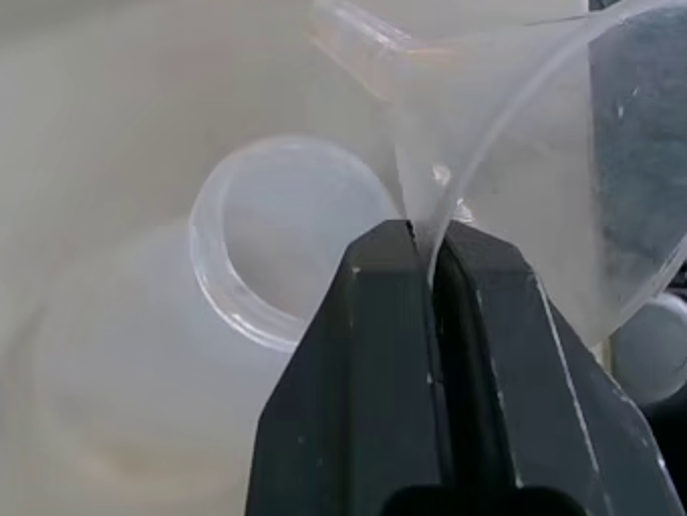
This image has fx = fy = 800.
how far behind the surface at column 571, row 337, depth-wise, is the surface at column 635, row 369, in inches? Just the number.
17.4
how much further is the surface at column 220, row 7 than the surface at column 275, row 418 from the cam
Use inches. Just the number.
10.0
When you look at this photo, can you tell me which of the two, the surface at column 434, row 353 or the surface at column 19, row 357, is positioned farther away from the camera that took it?
surface at column 19, row 357
Find the depth of the surface at column 266, row 440. Use inches. Just the number.
2.6
How distant is the surface at column 571, row 337 from the surface at column 635, row 369, in inches? Just the number.
18.8
